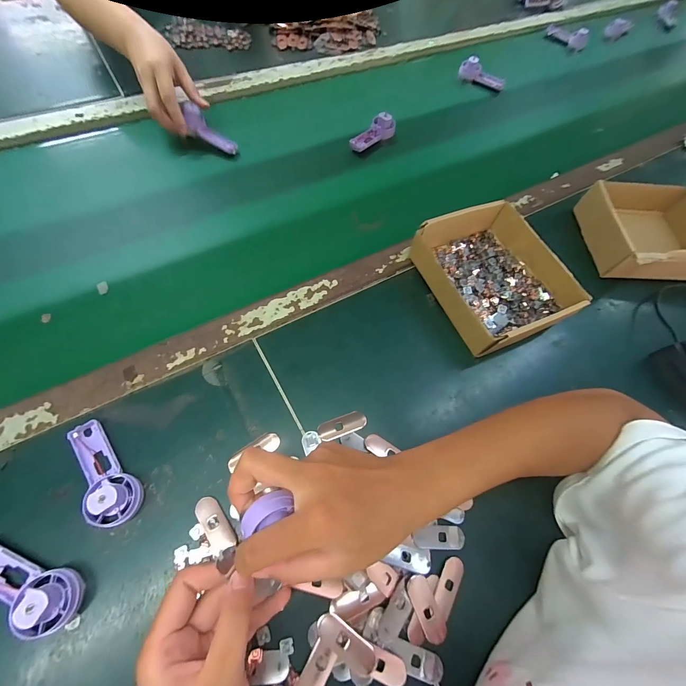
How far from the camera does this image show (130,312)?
402 mm

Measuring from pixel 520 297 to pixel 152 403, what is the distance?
426mm

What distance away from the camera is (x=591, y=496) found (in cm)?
27.1

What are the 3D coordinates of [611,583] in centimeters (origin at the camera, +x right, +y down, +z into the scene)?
(18.1, 16.2, 22.2)

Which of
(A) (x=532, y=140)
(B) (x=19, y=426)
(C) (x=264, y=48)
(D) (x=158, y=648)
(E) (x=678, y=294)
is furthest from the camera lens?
(C) (x=264, y=48)

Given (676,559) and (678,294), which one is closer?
(676,559)

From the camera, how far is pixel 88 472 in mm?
282

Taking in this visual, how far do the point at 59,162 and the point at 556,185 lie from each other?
765mm

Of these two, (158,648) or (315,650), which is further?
(315,650)

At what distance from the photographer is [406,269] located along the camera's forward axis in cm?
42.5

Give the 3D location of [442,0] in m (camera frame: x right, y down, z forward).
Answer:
(0.302, -1.042, 1.000)

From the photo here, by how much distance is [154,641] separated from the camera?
0.19m

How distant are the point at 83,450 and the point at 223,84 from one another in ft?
2.01

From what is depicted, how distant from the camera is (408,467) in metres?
0.24

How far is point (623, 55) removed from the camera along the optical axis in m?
0.83

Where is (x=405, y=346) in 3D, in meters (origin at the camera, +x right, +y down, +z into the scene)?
(0.073, 0.005, 0.387)

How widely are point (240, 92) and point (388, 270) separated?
1.429 feet

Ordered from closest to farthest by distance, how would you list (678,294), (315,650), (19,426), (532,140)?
(315,650) → (19,426) → (678,294) → (532,140)

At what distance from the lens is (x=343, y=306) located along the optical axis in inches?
15.54

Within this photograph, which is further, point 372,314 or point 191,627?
point 372,314

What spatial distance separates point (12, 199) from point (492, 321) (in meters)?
0.67

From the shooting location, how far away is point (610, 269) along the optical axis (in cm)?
44.1

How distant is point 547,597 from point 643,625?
0.09 metres
